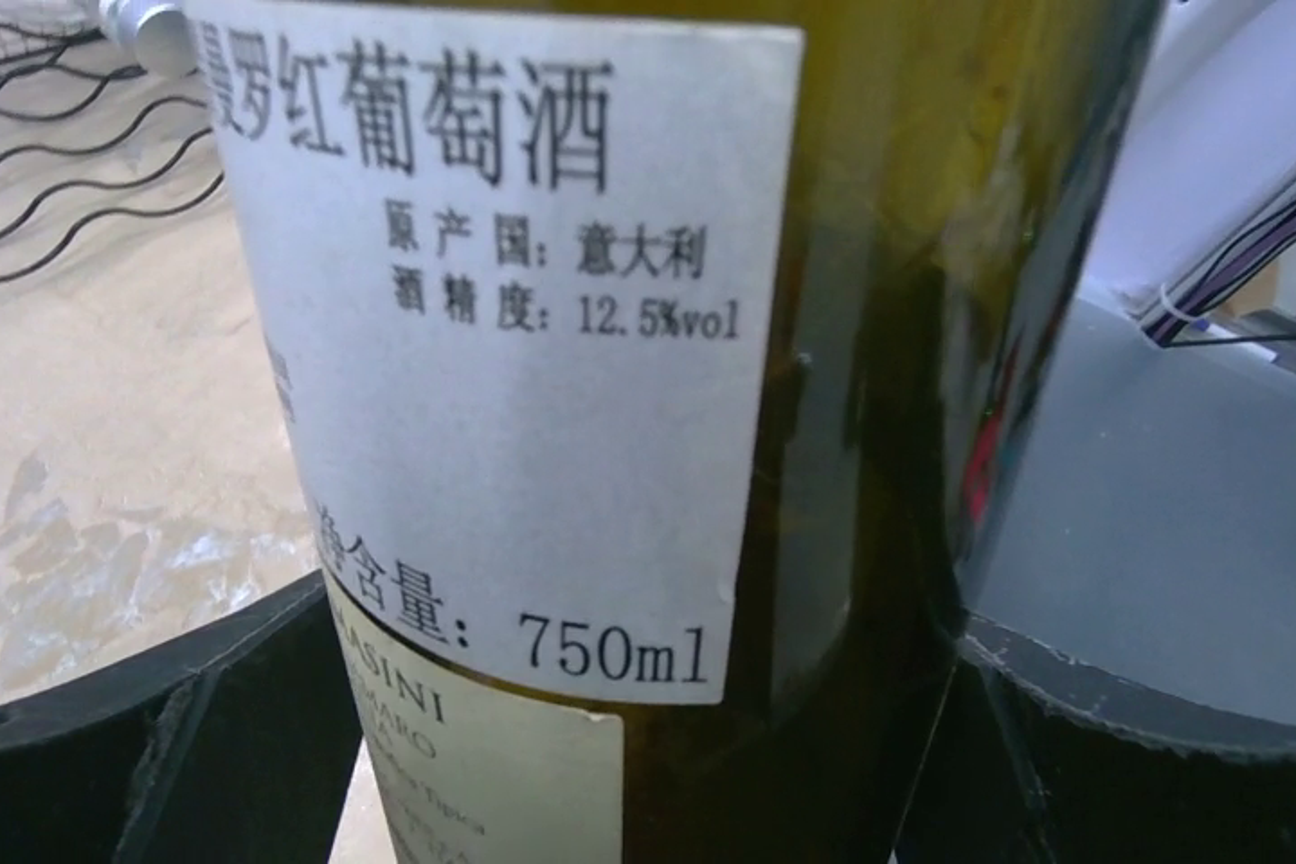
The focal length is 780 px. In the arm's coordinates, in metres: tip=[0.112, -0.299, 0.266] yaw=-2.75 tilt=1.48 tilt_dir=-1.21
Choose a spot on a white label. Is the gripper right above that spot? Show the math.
White label: pixel (512, 324)
Going straight down, the gripper lands at: (499, 816)
Error right in the picture ≈ -0.025 m
Error up in the picture ≈ -0.032 m (measured parallel to the ground, though from here the point appears above the landing spot)
Picture right, in the arm's axes = (cos(yaw), sin(yaw)) = (cos(-2.75), sin(-2.75)) = (-0.924, -0.382)
Picture up, in the arm's axes = (-sin(yaw), cos(yaw)) = (0.382, -0.924)
Move = error right * picture right + error up * picture up = -0.025 * (-0.924, -0.382) + (-0.032) * (0.382, -0.924) = (0.011, 0.039) m
New position = tip + move = (0.112, -0.299) + (0.011, 0.039) = (0.123, -0.260) m
Length of the move = sqrt(0.011^2 + 0.039^2) = 0.041 m
Lined up (within 0.02 m)? 0.041 >= 0.02, so no
